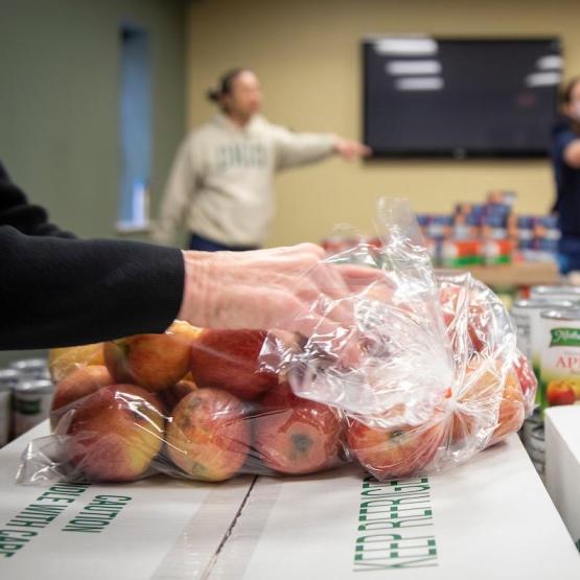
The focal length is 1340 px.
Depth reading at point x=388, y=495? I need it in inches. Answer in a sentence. It's 40.3 inches away.
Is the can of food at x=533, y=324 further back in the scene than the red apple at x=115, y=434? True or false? True.
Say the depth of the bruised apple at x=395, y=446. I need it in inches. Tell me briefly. 41.0 inches.
